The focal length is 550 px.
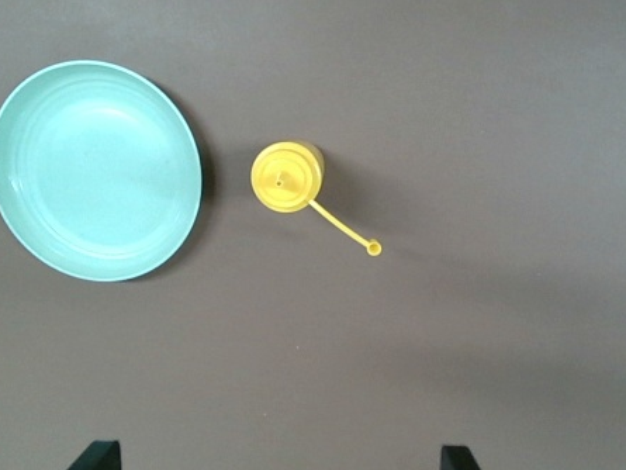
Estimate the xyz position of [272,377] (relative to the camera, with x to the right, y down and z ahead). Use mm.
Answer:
(-42, 146, 552)

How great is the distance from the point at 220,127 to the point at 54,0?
18.4 centimetres

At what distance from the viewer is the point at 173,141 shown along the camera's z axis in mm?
504

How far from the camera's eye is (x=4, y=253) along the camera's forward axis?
546 millimetres

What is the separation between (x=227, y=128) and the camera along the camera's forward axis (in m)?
0.506

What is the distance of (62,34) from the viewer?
501 millimetres

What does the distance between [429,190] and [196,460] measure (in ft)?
1.231

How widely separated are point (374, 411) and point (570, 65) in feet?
1.227

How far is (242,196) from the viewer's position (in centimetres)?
51.7

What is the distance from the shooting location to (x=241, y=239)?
525 millimetres

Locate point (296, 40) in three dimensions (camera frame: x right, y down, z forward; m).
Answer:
(-0.015, -0.172, 0.487)

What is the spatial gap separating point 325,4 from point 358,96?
0.082 metres

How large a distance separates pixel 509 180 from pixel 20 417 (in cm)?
56.0

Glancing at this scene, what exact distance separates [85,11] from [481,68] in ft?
1.168

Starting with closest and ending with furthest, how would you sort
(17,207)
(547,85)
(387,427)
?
1. (547,85)
2. (17,207)
3. (387,427)

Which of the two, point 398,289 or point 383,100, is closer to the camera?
point 383,100

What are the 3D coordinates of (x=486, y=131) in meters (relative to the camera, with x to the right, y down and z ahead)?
(0.155, -0.092, 0.489)

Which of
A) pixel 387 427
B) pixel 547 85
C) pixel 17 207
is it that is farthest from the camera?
pixel 387 427

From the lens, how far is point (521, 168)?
19.39 inches

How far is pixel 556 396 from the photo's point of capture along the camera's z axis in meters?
0.534

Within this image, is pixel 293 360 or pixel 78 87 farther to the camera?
pixel 293 360

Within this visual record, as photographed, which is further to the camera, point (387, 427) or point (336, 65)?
point (387, 427)

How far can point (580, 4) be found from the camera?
0.465m
